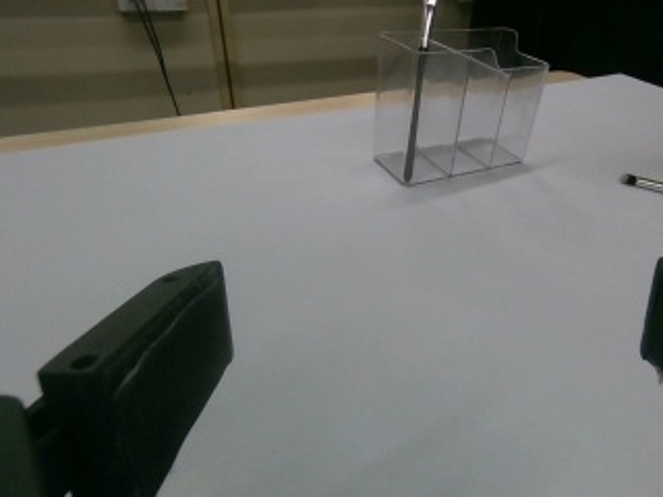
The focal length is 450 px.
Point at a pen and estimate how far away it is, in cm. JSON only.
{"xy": [630, 181], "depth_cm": 38.3}
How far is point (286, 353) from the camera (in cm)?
21.5
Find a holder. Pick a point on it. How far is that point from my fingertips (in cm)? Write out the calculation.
Where the fingertips would meet: at (430, 278), depth ~ 11.4 cm
Holder: at (481, 88), depth ~ 33.0 cm
Forward = object depth - fingertip depth = 33.0 - 11.4 = 21.6 cm
Right of the fingertips ~ 5.6 cm
Down from the fingertips ~ -12.6 cm
Total distance = sqrt(forward**2 + right**2 + down**2) = sqrt(21.6**2 + 5.6**2 + (-12.6)**2) = 25.6 cm
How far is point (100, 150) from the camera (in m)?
0.366
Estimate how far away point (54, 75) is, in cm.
118.1
